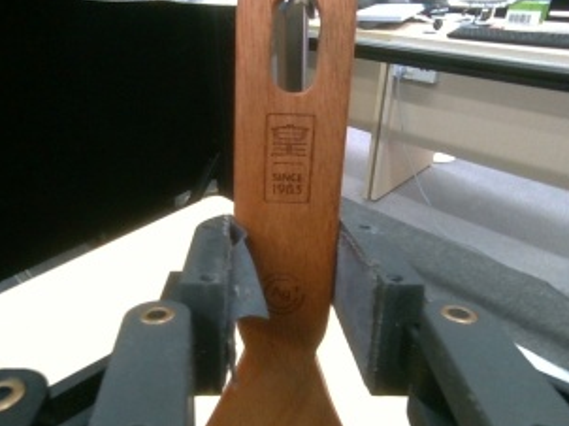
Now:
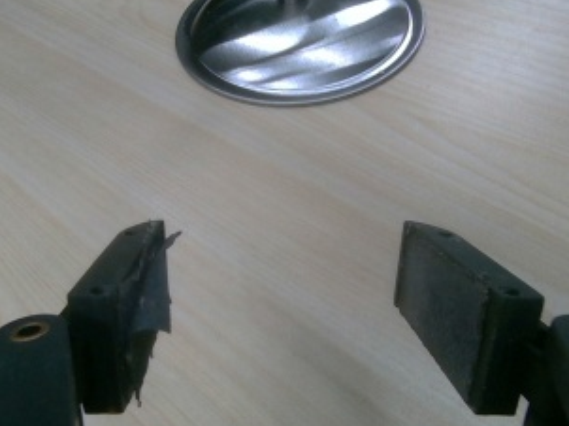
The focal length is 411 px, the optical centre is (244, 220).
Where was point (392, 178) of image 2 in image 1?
out of view
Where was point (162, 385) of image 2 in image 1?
out of view
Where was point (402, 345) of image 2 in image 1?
out of view
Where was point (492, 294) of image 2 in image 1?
on the gripper
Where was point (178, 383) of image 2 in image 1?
out of view
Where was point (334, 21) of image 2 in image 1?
out of view
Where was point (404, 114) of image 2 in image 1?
out of view
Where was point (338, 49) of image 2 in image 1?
out of view
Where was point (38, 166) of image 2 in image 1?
out of view
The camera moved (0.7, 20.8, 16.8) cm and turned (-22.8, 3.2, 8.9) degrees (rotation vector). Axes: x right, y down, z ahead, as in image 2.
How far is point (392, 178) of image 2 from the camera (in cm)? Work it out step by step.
Same point in image 1: out of view, so can't triangulate
Estimated depth ≈ 17.9 cm
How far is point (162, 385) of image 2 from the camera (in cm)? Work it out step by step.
Same point in image 1: out of view, so can't triangulate
Estimated depth ≈ 14.6 cm
